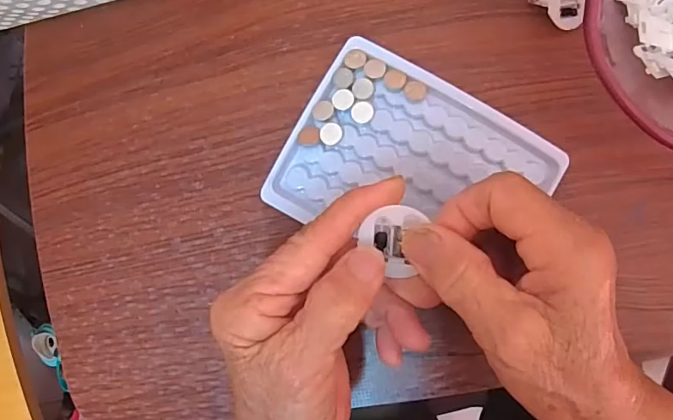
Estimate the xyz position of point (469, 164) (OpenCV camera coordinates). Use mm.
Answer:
(66, -24, 262)

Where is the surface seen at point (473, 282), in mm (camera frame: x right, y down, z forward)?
(49, 26, 186)

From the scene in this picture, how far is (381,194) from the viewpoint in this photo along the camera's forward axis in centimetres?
21.3

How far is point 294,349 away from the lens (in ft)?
0.636

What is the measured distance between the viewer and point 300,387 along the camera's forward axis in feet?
0.636

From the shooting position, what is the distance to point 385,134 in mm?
270

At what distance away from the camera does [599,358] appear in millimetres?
169

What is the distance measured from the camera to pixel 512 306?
0.584ft

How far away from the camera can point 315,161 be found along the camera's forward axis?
0.274 meters

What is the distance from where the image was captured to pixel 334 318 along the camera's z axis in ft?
0.642

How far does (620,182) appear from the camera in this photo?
0.255 metres
